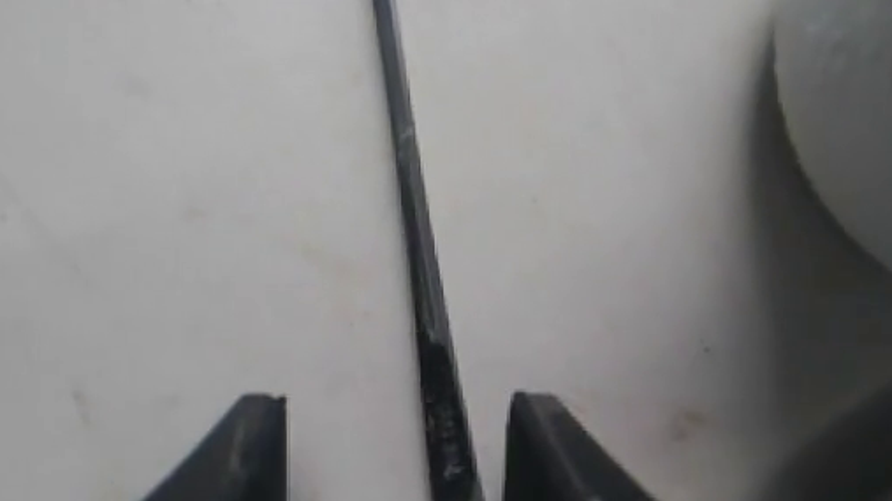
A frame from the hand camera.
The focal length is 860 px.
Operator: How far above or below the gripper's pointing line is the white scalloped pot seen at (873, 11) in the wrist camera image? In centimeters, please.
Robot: 5.9 centimetres up
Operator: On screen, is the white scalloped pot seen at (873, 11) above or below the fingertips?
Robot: above
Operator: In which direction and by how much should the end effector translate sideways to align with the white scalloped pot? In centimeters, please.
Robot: 5.9 centimetres right
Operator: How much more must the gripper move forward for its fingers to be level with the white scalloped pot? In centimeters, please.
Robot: 0.9 centimetres
